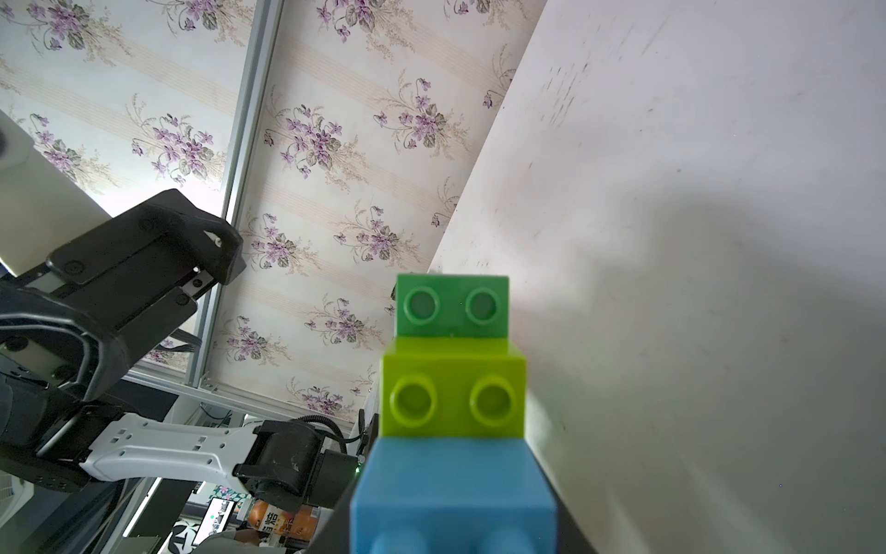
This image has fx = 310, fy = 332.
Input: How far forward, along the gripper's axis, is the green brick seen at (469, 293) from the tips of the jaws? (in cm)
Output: It's 1.4cm.
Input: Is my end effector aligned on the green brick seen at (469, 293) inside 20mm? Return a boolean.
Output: false
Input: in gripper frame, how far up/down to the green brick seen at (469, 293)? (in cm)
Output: You'd move 4.4cm up.
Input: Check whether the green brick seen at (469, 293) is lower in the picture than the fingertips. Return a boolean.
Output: False.
